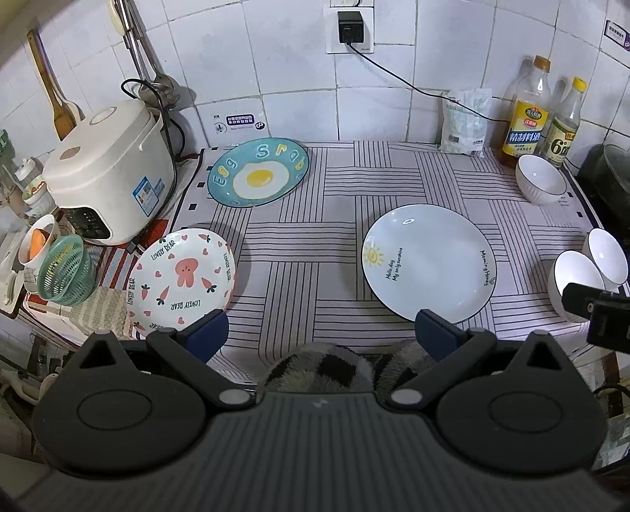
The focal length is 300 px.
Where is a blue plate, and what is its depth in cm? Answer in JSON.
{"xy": [259, 171], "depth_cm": 56.6}
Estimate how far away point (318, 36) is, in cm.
42.7
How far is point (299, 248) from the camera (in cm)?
45.7
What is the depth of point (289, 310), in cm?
39.7
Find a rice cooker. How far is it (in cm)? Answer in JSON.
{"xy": [110, 173], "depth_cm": 37.9}
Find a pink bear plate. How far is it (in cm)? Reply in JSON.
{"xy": [182, 278], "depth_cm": 43.9}
